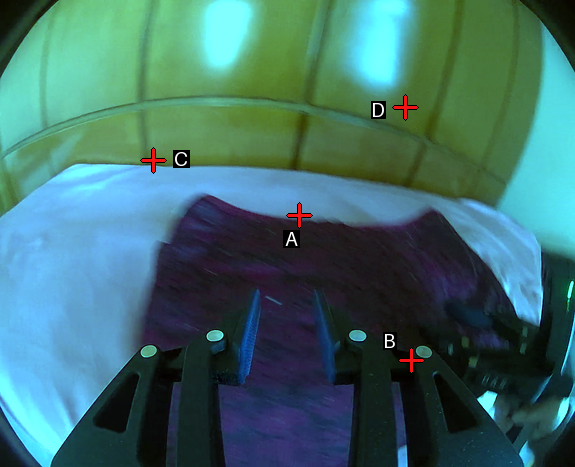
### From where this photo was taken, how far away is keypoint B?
0.063 m

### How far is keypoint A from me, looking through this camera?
0.377 m

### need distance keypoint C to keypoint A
0.409 m

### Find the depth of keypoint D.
0.453 m

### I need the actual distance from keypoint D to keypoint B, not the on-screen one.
0.621 m

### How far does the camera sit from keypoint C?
0.473 m

